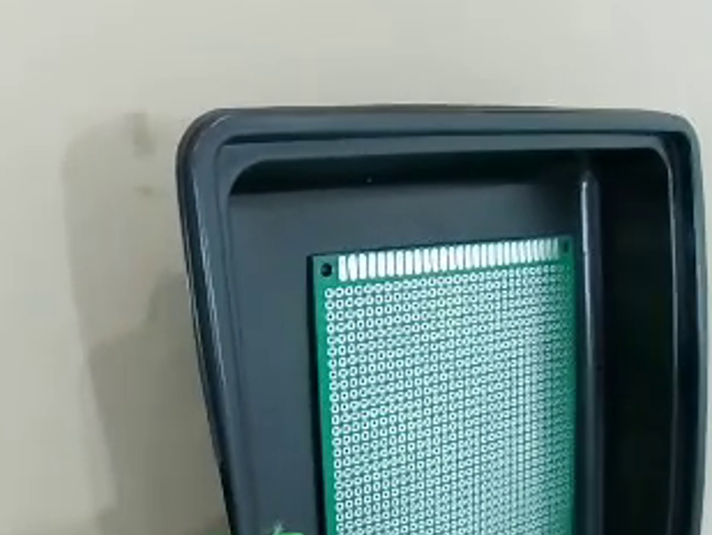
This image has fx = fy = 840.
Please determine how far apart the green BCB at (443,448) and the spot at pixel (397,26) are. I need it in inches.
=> 4 in.
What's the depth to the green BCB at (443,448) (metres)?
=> 0.18 m.
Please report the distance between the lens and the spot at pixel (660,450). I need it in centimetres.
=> 19 cm.
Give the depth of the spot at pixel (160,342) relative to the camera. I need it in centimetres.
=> 17 cm.
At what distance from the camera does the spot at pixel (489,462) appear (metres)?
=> 0.18 m.
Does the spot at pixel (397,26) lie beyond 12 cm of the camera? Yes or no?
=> Yes.
